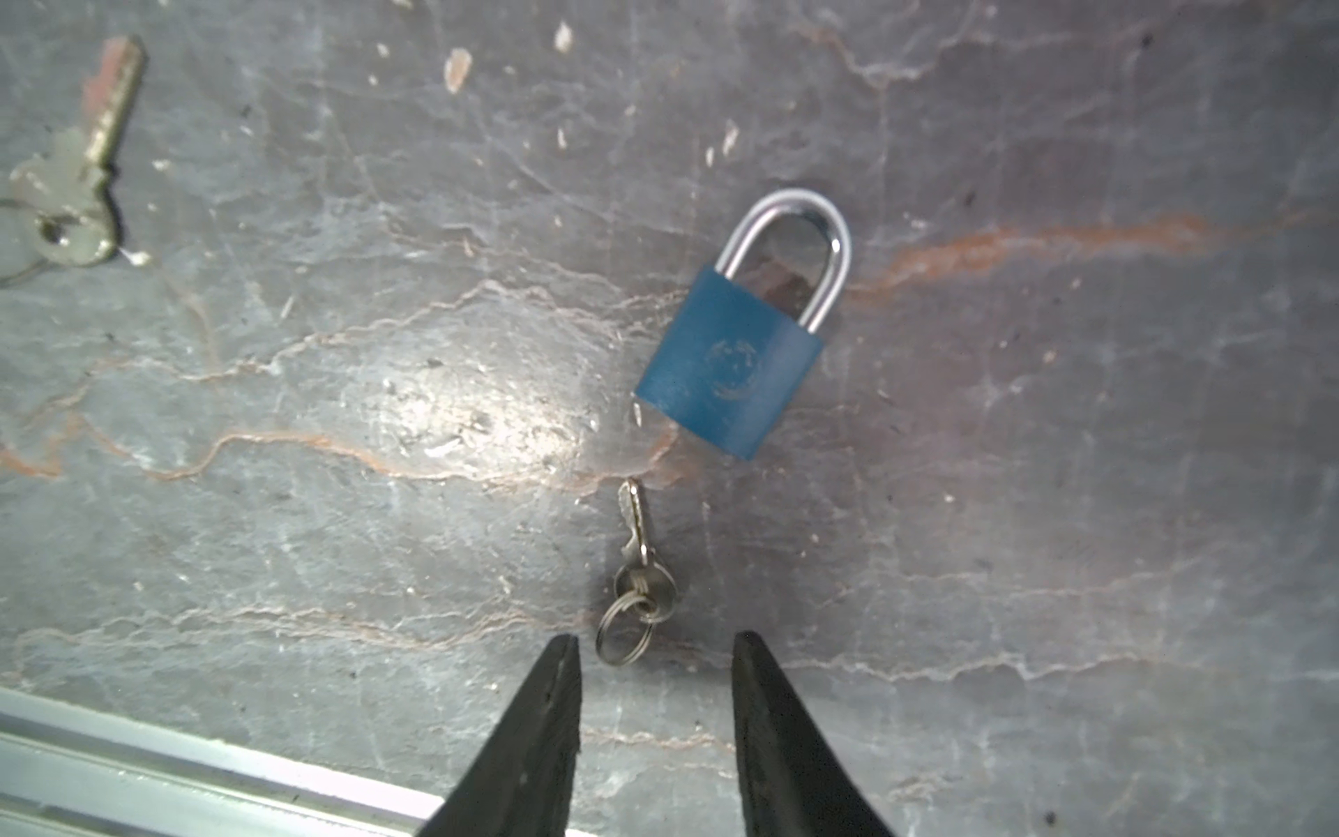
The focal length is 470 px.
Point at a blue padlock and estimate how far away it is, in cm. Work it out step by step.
Position in the image: (732, 361)
Opposite edges: (697, 279), (820, 350)
Size in pixels = √((820 - 697)² + (350 - 279)²) = 142 px
Actual size ≈ 2.4 cm
Depth = focal length · actual size / size in pixels = 470 · 2.4 / 142 = 7.9 cm
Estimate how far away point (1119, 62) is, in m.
0.075
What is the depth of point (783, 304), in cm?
8.7
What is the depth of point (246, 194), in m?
0.088
